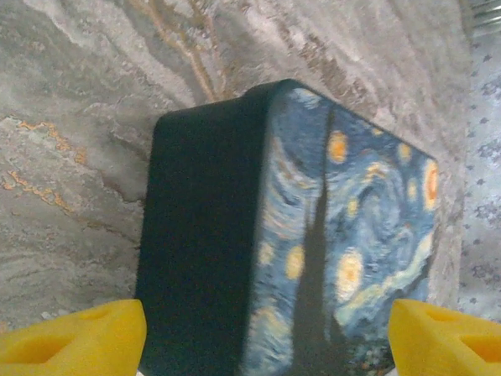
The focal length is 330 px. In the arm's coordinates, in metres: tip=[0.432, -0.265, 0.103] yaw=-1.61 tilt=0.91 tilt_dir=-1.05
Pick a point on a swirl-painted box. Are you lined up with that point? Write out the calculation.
Swirl-painted box: pixel (289, 211)
Where the gripper would land, going straight down: (234, 306)
Gap right in the image ~ 0.017 m
Gap up in the image ~ 0.030 m
Image right, in the arm's axes = (cos(yaw), sin(yaw)) = (cos(-1.61), sin(-1.61)) = (-0.039, -0.999)
Image up, in the arm's axes = (-sin(yaw), cos(yaw)) = (0.999, -0.039)
Move = gap right * image right + gap up * image up = 0.017 * (-0.039, -0.999) + 0.030 * (0.999, -0.039) = (0.029, -0.018) m
New position = tip + move = (0.432, -0.265) + (0.029, -0.018) = (0.461, -0.283) m
Distance to move = sqrt(0.029**2 + (-0.018)**2) = 0.034 m
Lined up (within 0.02 m)? 0.034 >= 0.02, so no
